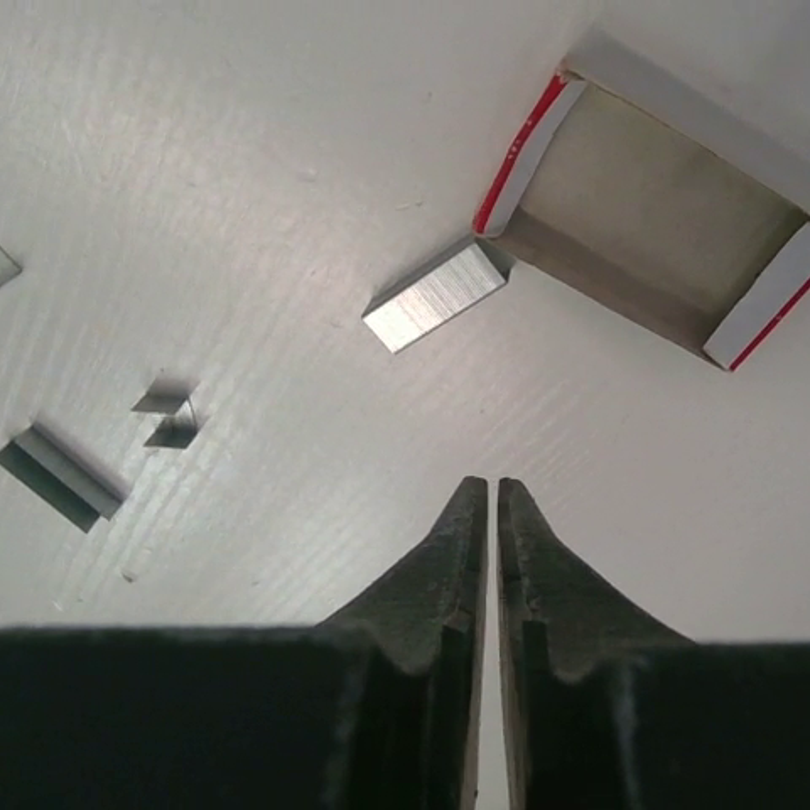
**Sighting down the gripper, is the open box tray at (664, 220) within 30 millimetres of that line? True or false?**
false

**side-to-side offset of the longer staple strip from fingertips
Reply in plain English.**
Close to 13 millimetres left.

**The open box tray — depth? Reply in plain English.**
It's 156 millimetres away.

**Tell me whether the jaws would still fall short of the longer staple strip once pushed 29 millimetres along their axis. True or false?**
true

